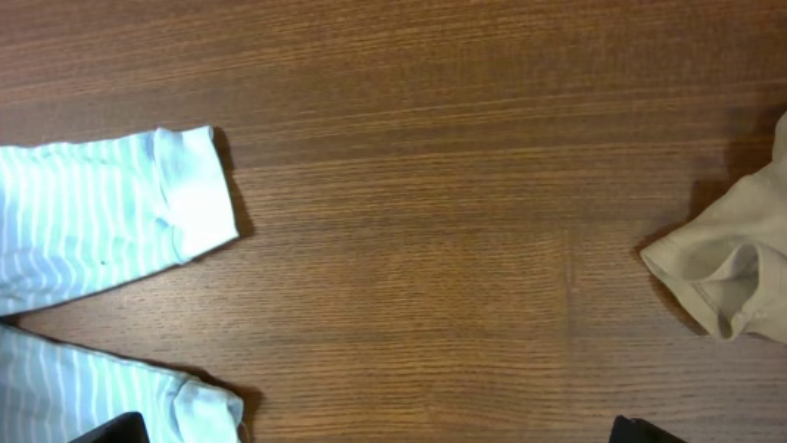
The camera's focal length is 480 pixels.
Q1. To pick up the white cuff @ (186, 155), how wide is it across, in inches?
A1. Roughly 1.4 inches

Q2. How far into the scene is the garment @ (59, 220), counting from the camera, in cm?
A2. Roughly 28.2 centimetres

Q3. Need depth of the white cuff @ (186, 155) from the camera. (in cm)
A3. Roughly 27.1 centimetres

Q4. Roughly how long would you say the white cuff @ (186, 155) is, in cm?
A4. Roughly 6.9 centimetres

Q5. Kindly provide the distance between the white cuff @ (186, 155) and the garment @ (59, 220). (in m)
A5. Roughly 0.089 metres

